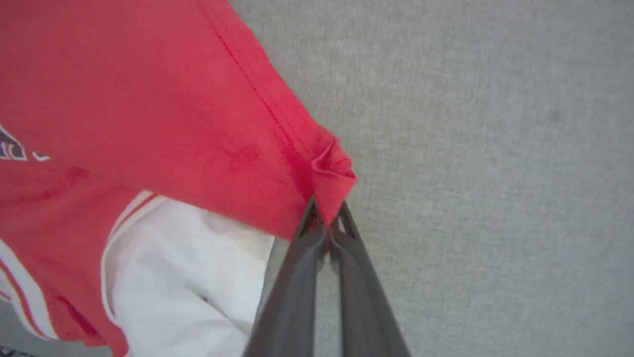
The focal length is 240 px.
Looking through the camera, point (x=556, y=82) is about 135 millimeters away.
The depth at point (x=126, y=227) is 127 millimeters.
The Euclidean distance from point (x=126, y=227) to point (x=560, y=175) measures 246 millimeters.
The vector from point (x=190, y=227) to point (x=259, y=161) has a length of 50 millimeters.
The distance of point (x=230, y=128) from point (x=172, y=111) is about 34 millimeters.
Measured from the camera, point (x=560, y=175) is 137 millimeters away.
Point (x=190, y=227) sits 129 millimeters from the camera.
The camera sees point (x=230, y=128) at a depth of 132 millimeters.
